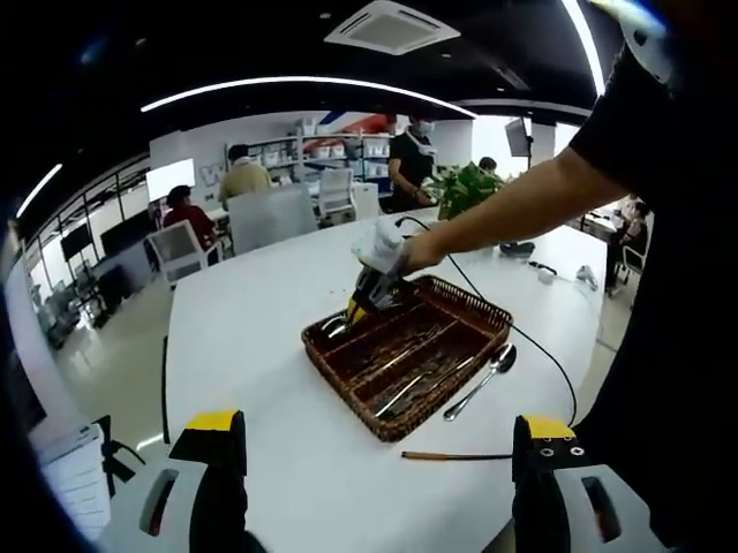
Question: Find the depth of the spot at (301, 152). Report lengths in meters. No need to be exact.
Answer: 4.04

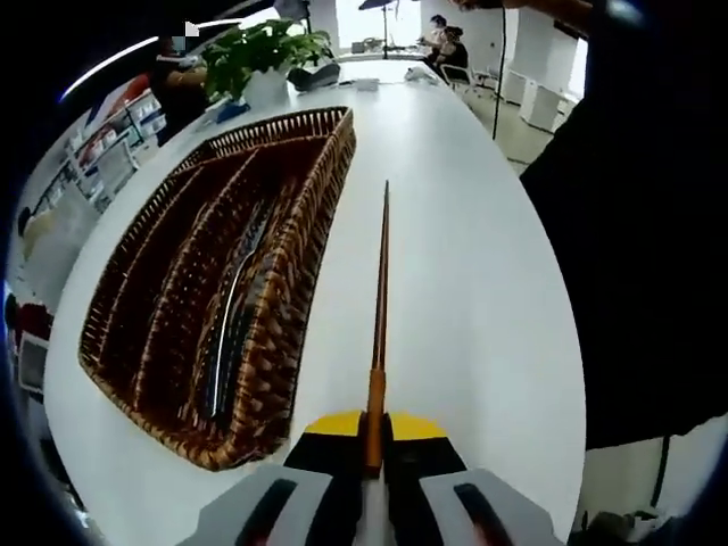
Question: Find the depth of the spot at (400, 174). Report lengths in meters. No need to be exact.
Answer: 0.22

